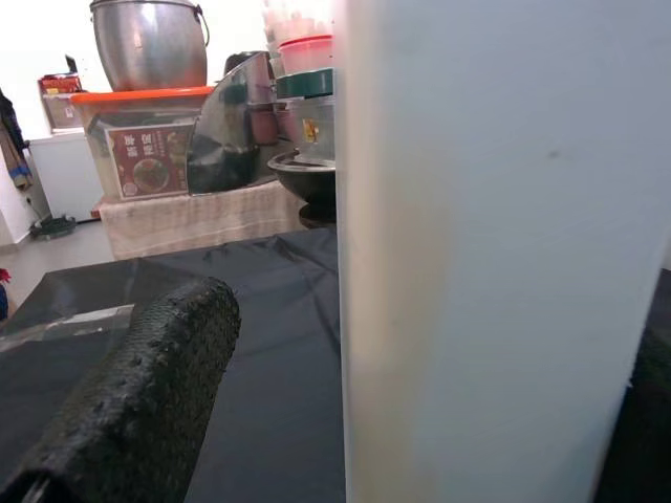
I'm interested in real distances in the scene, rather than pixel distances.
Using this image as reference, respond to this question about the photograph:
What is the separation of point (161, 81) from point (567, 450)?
1163 millimetres

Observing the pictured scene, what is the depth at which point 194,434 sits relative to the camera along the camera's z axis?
0.236 feet

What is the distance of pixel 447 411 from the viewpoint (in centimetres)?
6.8

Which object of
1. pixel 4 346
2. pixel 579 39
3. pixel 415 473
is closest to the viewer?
pixel 579 39

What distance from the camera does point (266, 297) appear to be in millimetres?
555

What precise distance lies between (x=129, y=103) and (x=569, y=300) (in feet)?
3.817

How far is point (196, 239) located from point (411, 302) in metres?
1.133

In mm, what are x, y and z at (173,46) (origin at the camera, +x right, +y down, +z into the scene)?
(-402, -494, 1029)

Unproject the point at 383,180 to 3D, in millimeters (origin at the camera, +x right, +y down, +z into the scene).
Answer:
(6, -10, 62)

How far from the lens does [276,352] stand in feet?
1.448

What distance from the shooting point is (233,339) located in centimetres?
9.6

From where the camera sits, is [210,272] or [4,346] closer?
[4,346]

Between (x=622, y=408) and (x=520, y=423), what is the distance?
0.048 feet

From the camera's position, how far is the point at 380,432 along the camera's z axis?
0.074m

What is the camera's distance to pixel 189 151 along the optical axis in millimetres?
1087

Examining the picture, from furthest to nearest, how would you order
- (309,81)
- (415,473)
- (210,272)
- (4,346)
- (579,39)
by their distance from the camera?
(309,81)
(210,272)
(4,346)
(415,473)
(579,39)

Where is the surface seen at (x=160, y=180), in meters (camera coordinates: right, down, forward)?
(-0.459, -0.181, 1.097)

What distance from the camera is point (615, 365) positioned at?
62 millimetres

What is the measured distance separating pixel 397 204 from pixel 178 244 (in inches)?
44.76

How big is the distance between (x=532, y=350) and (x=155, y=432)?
5.5cm

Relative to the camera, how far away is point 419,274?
0.205ft

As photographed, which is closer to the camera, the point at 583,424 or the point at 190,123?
the point at 583,424

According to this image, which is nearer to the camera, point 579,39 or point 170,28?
point 579,39
